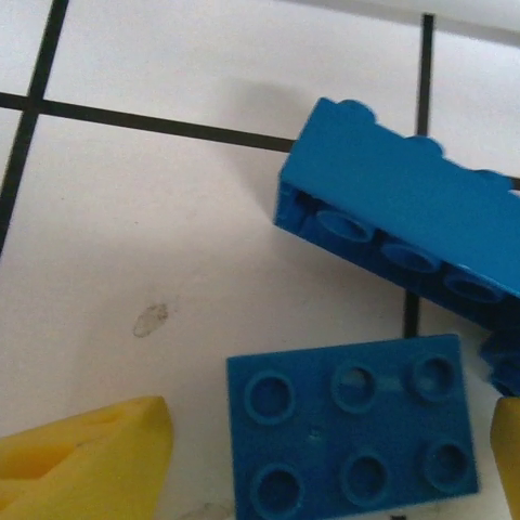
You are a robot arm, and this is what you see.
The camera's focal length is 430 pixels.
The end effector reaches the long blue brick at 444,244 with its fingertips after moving 0.021m right, 0.040m up and 0.005m forward.
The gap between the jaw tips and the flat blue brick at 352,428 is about 0.013m.
